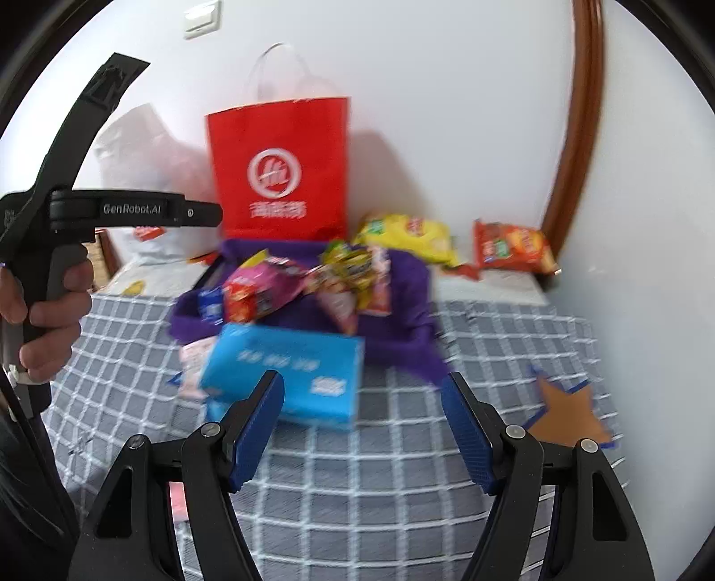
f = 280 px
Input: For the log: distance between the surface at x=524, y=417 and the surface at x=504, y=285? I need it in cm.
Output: about 27 centimetres
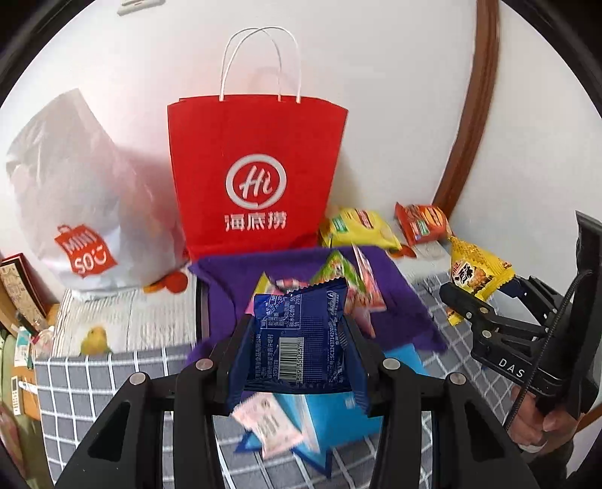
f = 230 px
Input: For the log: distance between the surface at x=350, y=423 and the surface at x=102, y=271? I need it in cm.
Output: about 37 centimetres
